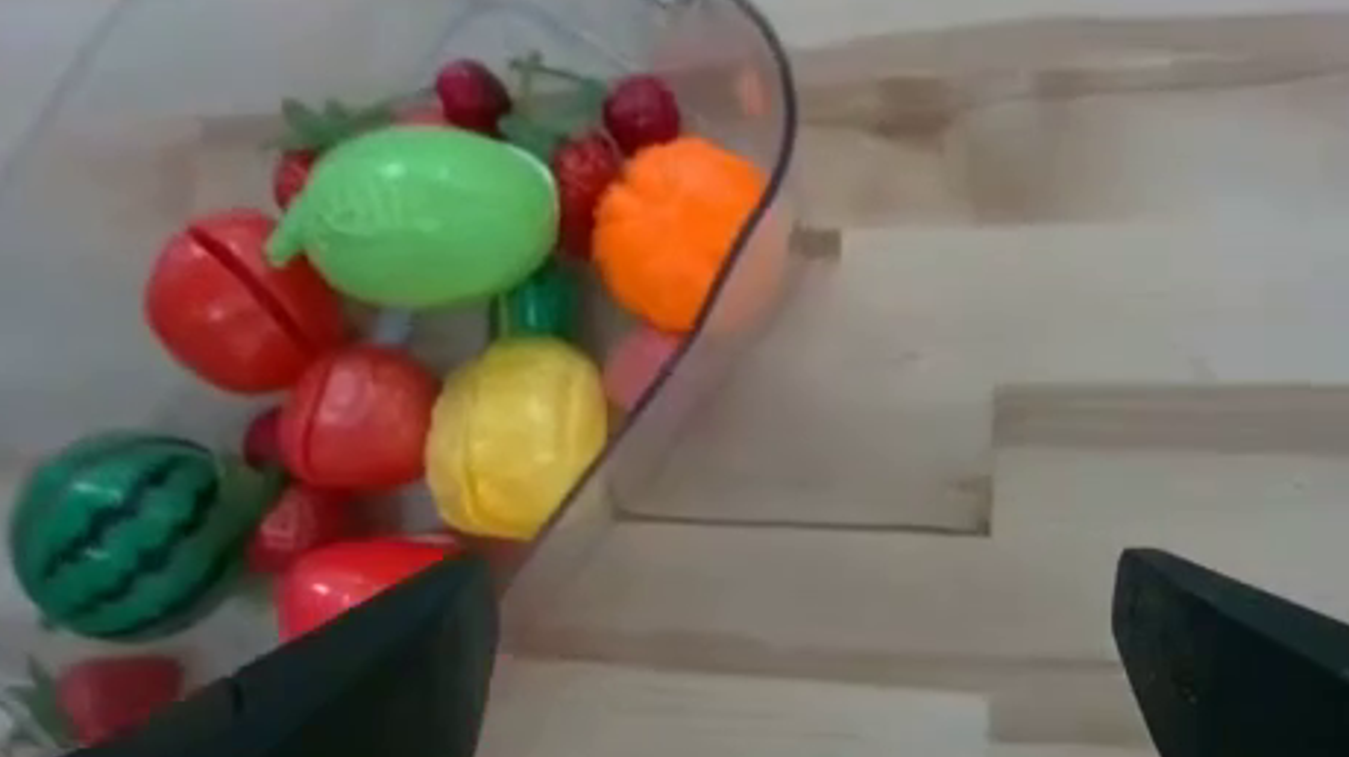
Query: Planning a pinch grasp on the striped watermelon: how wide is it?
(A) 0.059m
(B) 0.022m
(C) 0.013m
(D) 0.036m
Result: A
Query: Give the depth of the striped watermelon relative to the camera.
(A) 0.079m
(B) 0.260m
(C) 0.175m
(D) 0.117m
Result: B
